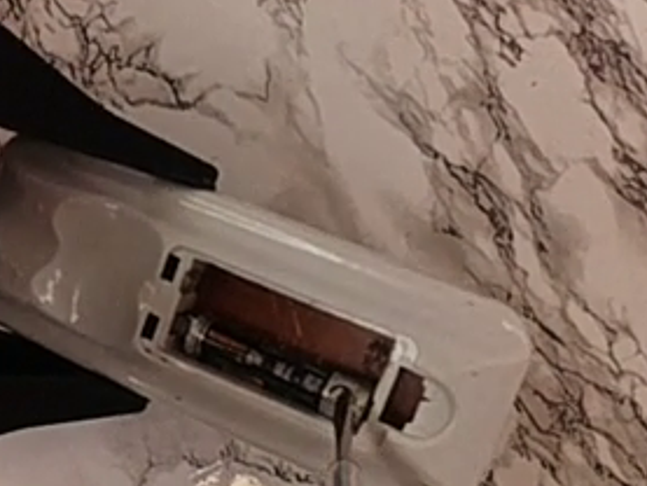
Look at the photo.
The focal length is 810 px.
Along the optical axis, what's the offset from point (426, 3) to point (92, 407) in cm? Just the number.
-15
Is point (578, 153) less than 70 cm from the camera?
Yes
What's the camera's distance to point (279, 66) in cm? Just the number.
30
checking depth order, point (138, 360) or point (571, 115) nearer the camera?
point (138, 360)
